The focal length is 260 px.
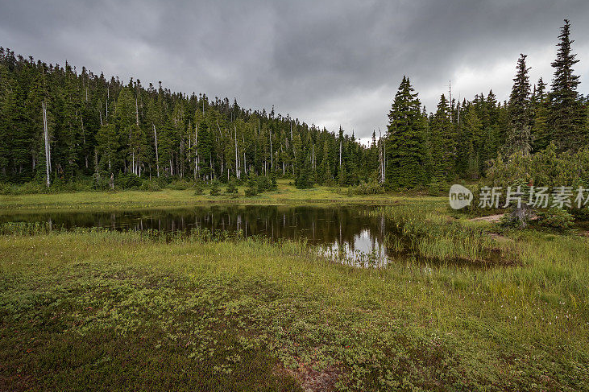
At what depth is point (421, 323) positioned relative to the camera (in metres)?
5.93

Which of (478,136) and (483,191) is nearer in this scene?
(483,191)

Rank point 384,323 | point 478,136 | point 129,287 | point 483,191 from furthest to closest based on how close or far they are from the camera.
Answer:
point 478,136
point 483,191
point 129,287
point 384,323

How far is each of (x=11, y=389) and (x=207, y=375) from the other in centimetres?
266

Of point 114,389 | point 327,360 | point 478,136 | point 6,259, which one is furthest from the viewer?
point 478,136

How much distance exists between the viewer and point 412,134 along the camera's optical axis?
45.4 m

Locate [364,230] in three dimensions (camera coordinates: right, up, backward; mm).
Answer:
(5721, -2805, -20406)

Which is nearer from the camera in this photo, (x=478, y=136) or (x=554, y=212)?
(x=554, y=212)

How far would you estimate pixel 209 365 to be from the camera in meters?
4.43

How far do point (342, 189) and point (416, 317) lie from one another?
49.2m

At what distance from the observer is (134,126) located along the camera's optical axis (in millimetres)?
57066

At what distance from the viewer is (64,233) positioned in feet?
54.9

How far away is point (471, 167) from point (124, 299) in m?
62.9

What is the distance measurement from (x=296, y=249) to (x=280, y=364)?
9.11 metres

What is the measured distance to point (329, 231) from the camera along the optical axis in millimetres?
20114

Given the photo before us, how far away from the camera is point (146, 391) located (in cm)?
379

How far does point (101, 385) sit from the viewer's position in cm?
391

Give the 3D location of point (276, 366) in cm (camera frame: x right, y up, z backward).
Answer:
(-30, -300, -449)

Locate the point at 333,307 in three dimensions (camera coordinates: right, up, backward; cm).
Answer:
(104, -296, -671)

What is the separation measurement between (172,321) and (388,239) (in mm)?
14220

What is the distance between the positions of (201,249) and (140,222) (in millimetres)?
14422

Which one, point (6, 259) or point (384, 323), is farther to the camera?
point (6, 259)

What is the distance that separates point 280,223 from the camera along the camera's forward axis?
77.9 ft
